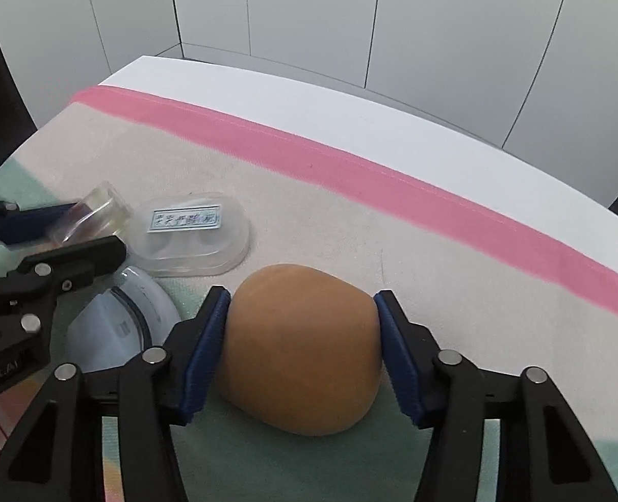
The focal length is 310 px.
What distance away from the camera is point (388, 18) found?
66.1 cm

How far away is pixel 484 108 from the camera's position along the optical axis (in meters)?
0.72

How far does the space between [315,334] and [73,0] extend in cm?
125.9

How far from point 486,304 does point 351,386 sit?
8.1cm

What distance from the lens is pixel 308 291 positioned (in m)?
0.11

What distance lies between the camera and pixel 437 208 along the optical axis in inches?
6.30

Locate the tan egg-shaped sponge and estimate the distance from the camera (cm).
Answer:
(299, 363), 9.6 cm

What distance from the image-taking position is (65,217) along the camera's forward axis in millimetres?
120

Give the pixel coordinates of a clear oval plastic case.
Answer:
(194, 238)

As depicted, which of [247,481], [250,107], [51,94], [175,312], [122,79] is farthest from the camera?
[51,94]

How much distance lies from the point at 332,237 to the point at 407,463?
106mm

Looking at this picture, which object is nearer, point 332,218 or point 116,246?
point 116,246

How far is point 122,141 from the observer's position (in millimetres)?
180

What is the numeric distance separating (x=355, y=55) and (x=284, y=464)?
99.1 centimetres

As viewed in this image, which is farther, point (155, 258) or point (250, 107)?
point (250, 107)

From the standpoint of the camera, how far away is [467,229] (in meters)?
0.15

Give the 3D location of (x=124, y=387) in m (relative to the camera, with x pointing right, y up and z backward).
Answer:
(-0.044, -0.035, -0.062)

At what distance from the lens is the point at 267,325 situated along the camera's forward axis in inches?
3.92

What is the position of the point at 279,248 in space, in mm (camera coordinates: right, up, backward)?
(-13, 1, -143)
